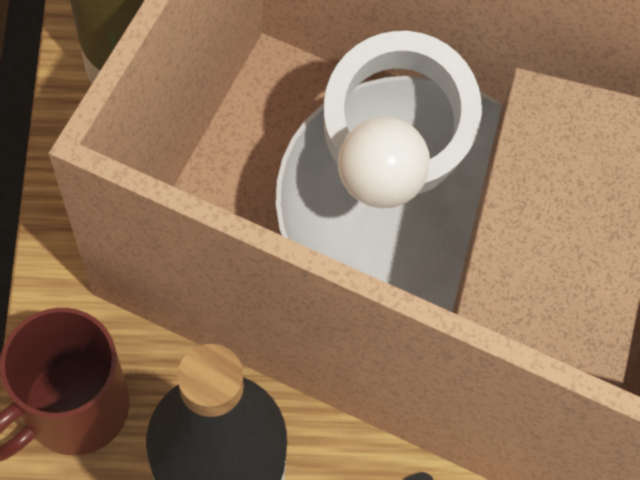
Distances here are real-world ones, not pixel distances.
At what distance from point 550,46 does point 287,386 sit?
29.2 centimetres

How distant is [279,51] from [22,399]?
0.334 meters

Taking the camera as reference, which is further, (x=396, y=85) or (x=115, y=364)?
(x=396, y=85)

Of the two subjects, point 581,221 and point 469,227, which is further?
point 469,227

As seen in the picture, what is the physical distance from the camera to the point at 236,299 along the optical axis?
0.813 m

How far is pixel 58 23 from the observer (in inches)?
40.55

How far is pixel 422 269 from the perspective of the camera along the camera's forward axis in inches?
36.54

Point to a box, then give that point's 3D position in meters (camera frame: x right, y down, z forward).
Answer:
(559, 225), at (0.143, -0.009, 0.793)

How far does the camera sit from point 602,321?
776 mm

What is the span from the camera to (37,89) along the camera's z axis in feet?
3.301

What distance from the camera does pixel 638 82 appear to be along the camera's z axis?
87.1cm

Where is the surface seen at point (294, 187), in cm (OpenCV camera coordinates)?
(-1.7, -3.6, 90.5)

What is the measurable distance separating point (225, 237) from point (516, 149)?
0.196 m

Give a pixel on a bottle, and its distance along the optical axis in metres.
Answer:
[216, 424], 0.633 metres

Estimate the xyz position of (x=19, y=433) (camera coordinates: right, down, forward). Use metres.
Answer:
(-0.198, 0.127, 0.874)

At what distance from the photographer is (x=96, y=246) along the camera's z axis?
845 mm

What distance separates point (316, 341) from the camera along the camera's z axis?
2.670ft

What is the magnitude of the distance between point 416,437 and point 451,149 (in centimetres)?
19.6

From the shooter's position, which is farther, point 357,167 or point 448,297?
point 448,297
